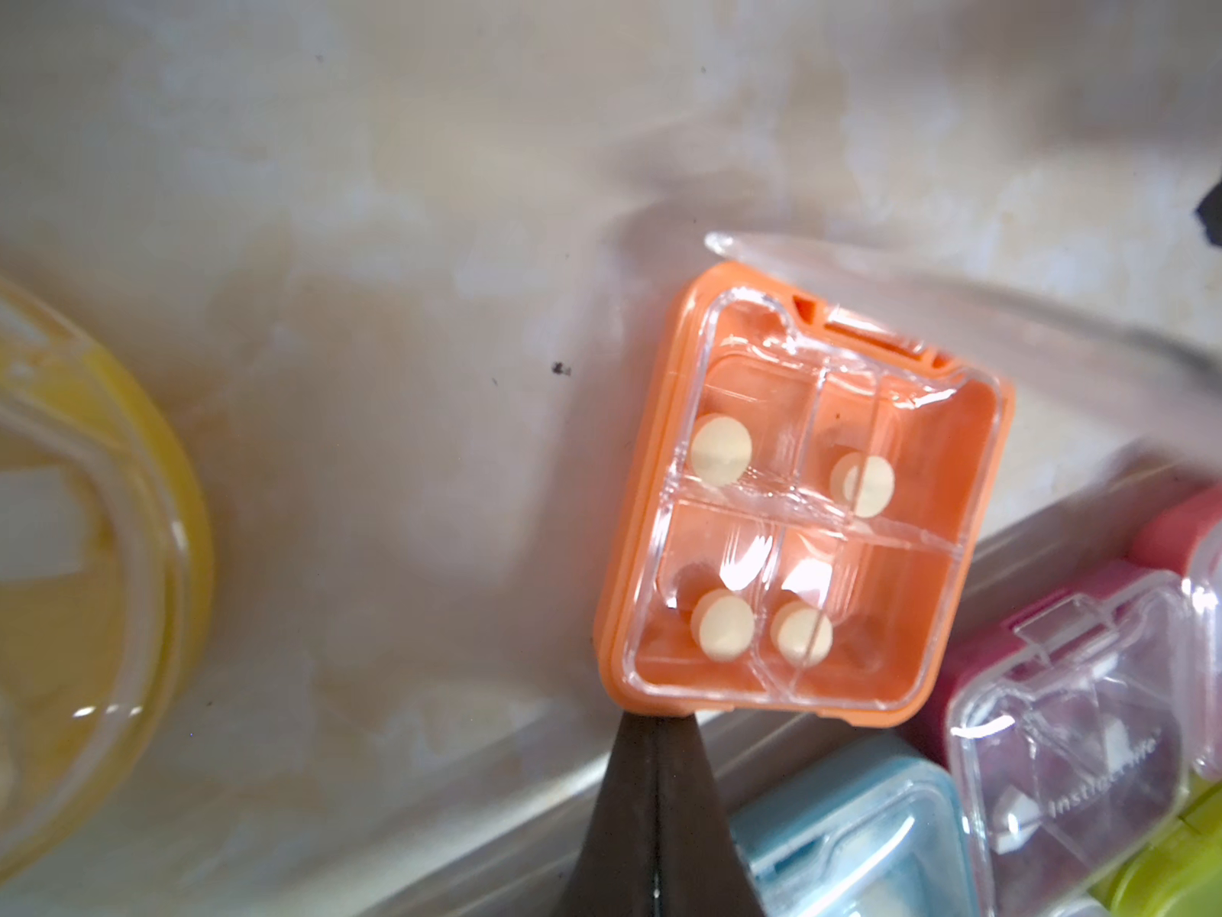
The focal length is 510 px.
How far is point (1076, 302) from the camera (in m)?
0.117
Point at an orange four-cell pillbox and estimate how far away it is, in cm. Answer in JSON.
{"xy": [866, 418], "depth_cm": 9.7}
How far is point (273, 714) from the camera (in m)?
0.081
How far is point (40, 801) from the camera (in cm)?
6.1
